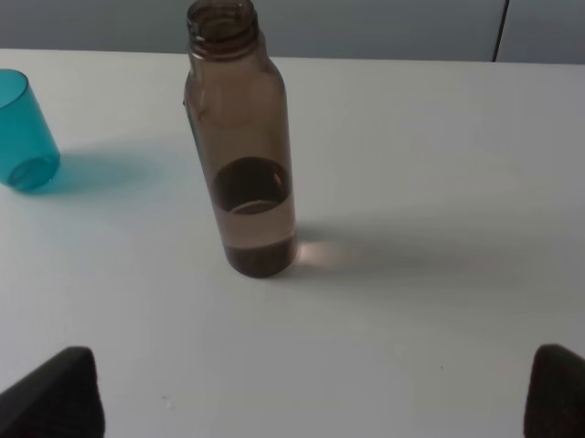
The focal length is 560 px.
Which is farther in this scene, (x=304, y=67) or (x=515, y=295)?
(x=304, y=67)

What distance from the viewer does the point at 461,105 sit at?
0.577 m

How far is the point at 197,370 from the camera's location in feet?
1.268

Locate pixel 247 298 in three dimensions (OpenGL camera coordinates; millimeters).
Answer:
(-36, -60, -427)

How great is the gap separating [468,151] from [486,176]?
0.036 m

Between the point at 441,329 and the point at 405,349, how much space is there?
1.27 inches

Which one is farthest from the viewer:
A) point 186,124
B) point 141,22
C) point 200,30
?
point 141,22

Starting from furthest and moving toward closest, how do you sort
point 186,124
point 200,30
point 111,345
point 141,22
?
point 141,22
point 186,124
point 111,345
point 200,30

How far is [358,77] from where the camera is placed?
617 mm

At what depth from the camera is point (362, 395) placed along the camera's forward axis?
36.8cm

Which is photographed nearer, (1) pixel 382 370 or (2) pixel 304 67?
(1) pixel 382 370

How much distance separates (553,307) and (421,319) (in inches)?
3.83

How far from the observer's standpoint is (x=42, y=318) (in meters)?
0.425

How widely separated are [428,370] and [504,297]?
88 millimetres

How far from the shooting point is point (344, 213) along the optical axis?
48.6cm

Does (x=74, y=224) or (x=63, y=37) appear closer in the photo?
(x=74, y=224)

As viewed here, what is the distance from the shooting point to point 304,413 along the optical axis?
36.0 cm

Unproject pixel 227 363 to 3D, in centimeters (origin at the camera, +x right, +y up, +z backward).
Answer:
(-4.7, -10.0, -38.9)

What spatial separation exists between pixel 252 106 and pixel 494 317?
0.234 metres

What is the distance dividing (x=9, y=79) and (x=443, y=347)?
425 mm

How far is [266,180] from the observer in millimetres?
358

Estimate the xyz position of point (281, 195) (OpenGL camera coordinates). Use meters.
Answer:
(-0.009, 0.017, -0.377)

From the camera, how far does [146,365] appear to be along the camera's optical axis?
1.285 feet
